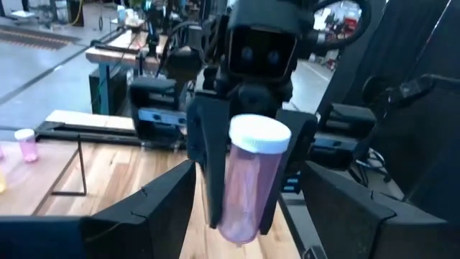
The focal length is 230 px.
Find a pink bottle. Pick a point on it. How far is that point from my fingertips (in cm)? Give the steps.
Where the fingertips would meet: at (253, 172), depth ≈ 11.0 cm
Pink bottle: at (259, 134), depth ≈ 9.8 cm
Ahead = object depth - fingertip depth = 9.8 - 11.0 = -1.2 cm
Right of the fingertips ≈ 0.2 cm
Down from the fingertips ≈ -1.8 cm
Distance = sqrt(ahead^2 + right^2 + down^2) = sqrt((-1.2)^2 + 0.2^2 + (-1.8)^2) = 2.2 cm
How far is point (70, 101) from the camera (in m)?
2.57
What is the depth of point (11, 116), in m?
2.15
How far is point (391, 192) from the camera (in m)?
2.19
